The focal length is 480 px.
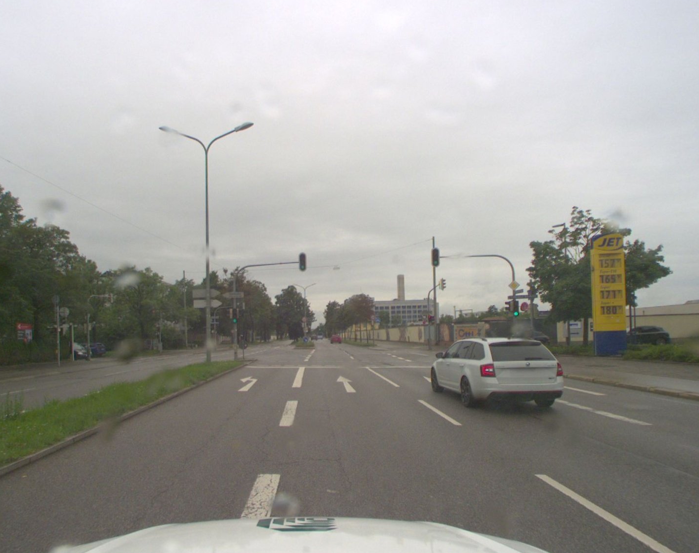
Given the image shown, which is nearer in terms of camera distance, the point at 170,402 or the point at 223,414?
the point at 223,414

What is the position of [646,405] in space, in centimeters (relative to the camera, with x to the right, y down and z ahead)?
(596, 265, 1035)

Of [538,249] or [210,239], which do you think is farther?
[538,249]

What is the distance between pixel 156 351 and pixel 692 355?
51.9m

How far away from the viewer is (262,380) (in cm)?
1577

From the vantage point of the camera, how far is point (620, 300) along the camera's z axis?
25005mm

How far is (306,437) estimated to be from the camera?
6.88 m

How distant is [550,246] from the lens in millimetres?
29351

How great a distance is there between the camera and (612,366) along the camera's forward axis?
19.1 meters

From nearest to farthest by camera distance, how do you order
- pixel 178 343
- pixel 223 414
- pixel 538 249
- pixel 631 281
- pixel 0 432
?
pixel 0 432 < pixel 223 414 < pixel 631 281 < pixel 538 249 < pixel 178 343

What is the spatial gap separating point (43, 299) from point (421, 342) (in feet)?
139

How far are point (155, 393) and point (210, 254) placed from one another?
10.8 metres

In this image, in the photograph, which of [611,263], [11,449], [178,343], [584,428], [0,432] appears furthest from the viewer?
[178,343]

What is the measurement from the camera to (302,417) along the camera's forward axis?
334 inches

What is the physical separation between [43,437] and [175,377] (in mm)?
8955

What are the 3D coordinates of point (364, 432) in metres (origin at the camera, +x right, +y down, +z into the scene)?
(0.19, 2.43, 7.35)

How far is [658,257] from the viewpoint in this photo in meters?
27.9

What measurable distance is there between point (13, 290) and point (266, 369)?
17488mm

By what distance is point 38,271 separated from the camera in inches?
1143

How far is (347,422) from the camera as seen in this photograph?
26.9 ft

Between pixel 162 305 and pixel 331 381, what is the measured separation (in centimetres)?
4951

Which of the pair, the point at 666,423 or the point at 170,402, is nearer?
the point at 666,423

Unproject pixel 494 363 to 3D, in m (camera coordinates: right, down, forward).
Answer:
(2.61, 1.63, 9.13)
